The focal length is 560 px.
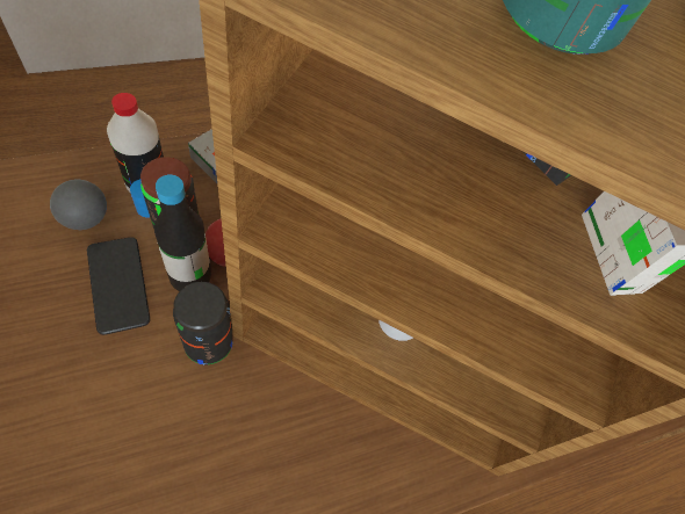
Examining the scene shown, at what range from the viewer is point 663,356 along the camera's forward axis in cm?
38.9

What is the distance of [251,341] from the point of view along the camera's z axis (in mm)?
791

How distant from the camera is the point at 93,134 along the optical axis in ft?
6.407

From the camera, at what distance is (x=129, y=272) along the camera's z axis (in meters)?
0.824

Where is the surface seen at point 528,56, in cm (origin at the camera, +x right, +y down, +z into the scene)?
(10.4, -11.2, 30.6)

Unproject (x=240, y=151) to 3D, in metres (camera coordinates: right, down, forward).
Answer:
(-0.075, -0.079, 0.422)

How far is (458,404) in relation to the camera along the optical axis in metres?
0.643

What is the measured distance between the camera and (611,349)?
1.318ft

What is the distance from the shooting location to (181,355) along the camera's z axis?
78.6 centimetres

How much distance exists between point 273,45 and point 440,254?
192mm

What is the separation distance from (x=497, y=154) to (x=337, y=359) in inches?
16.99

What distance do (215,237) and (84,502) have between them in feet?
1.200

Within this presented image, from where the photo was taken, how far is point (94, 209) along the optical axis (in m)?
0.813

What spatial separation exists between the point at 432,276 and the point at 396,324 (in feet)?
0.205

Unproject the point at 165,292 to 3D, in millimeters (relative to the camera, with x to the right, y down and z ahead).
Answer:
(-255, 52, 826)

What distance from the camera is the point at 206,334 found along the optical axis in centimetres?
68.0

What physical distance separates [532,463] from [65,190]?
71.3 centimetres
